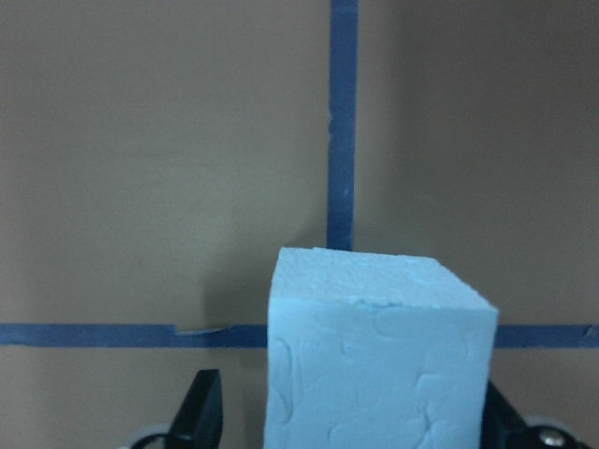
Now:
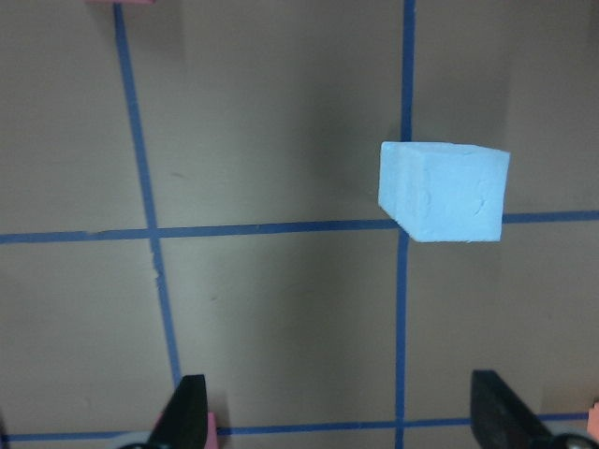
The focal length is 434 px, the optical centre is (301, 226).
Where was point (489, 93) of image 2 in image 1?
out of view
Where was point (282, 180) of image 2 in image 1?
out of view
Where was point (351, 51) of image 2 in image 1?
out of view
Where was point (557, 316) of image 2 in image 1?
out of view
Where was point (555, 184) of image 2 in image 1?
out of view
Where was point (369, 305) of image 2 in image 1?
out of view
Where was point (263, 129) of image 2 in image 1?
out of view
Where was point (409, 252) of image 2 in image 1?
out of view
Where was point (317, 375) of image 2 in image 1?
out of view
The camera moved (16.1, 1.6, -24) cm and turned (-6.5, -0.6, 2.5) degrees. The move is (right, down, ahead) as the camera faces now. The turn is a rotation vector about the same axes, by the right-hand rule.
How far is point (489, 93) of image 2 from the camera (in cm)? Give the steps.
Same point in image 1: out of view, so can't triangulate
Estimated depth ~ 38.1 cm
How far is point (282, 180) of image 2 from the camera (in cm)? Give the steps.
Same point in image 1: out of view, so can't triangulate
Estimated depth ~ 40.3 cm
